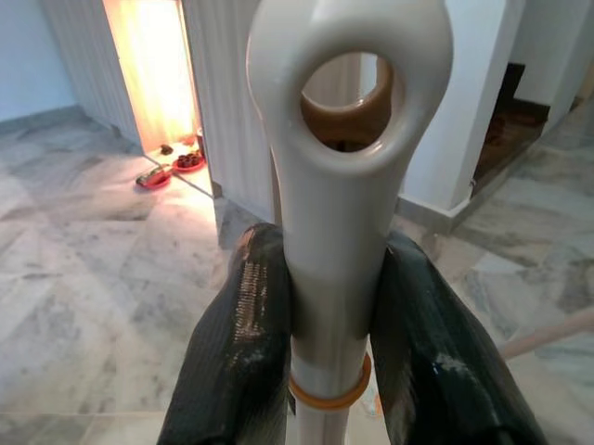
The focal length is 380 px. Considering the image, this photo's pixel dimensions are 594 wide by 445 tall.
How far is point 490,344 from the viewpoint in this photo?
0.063m

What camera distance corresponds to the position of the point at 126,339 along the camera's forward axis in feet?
3.267

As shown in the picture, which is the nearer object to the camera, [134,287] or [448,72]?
[448,72]

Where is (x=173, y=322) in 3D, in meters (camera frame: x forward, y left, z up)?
(1.038, 0.352, -0.275)

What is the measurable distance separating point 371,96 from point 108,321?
115.8 centimetres

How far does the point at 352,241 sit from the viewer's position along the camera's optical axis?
0.067m

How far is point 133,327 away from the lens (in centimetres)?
102.6

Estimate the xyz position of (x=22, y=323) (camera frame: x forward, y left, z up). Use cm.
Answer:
(104.4, 77.1, -28.0)

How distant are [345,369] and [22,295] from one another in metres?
1.348

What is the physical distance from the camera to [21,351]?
0.972 metres

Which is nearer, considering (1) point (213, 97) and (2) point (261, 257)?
(2) point (261, 257)

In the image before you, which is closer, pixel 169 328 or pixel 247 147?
pixel 169 328

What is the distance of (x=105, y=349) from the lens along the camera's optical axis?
97.1 cm

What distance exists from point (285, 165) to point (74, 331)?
3.850 feet

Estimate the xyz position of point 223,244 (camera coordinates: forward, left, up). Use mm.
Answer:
(1316, 271, -77)

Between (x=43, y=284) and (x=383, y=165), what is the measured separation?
4.556ft

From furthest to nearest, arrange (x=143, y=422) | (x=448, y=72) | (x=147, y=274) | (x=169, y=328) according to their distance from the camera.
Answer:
1. (x=147, y=274)
2. (x=169, y=328)
3. (x=143, y=422)
4. (x=448, y=72)

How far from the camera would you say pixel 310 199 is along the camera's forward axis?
0.063m

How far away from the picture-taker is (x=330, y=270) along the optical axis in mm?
71

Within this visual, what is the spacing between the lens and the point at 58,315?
3.488 ft

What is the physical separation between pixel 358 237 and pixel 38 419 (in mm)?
1071

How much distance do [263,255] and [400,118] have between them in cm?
3.7

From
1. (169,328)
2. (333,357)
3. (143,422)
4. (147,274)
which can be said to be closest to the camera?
(333,357)
